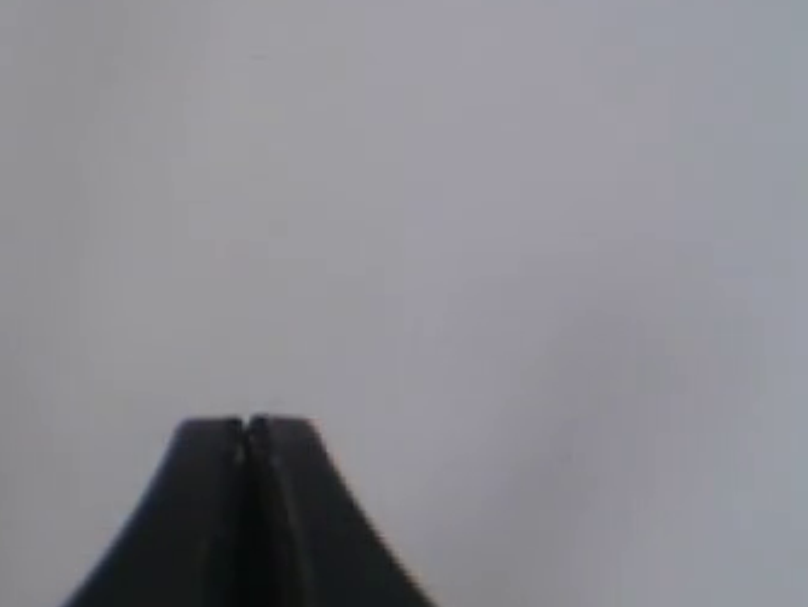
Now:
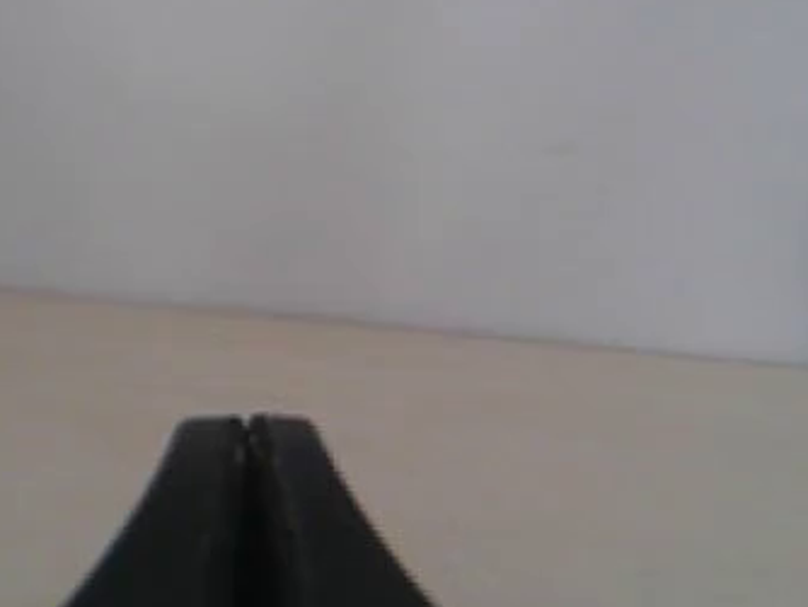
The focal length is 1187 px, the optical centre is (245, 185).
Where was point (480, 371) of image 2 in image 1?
out of view
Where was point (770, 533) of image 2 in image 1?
out of view
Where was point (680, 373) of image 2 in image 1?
out of view
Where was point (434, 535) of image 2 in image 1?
out of view
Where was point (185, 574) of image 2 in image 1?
on the gripper
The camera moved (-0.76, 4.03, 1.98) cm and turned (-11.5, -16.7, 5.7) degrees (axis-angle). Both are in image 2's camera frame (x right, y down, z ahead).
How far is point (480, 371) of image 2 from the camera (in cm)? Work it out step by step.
Match in image 1: out of view, so can't triangulate
Depth by eye ≈ 54.2 cm
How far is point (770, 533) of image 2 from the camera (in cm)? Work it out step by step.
Match in image 1: out of view, so can't triangulate
Depth by eye ≈ 44.4 cm
